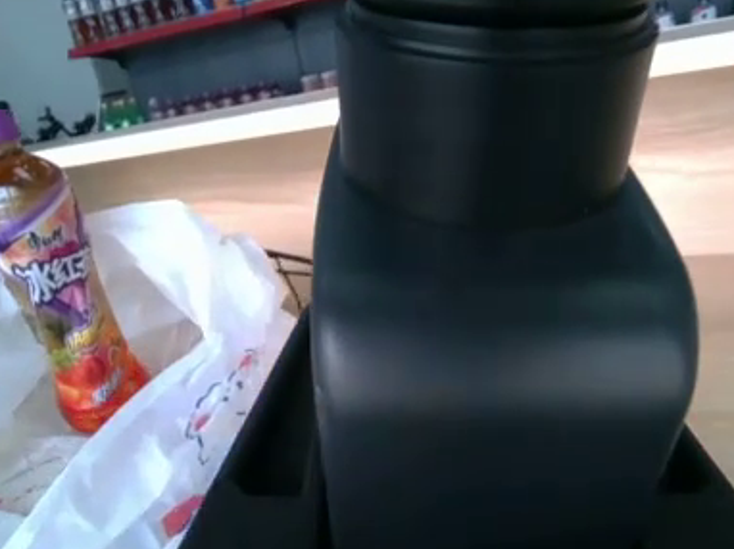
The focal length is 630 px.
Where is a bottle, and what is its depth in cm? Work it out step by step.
Position in the image: (18, 200)
Edges: (9, 285), (88, 247)
Apparent span = √((88 - 9)² + (285 - 247)²) = 88 px
True span ≈ 5.0 cm
Depth = focal length · true span / apparent span = 630 · 5.0 / 88 = 35.8 cm
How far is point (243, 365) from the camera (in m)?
0.336
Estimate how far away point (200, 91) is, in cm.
192.6
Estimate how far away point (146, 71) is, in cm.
195.7
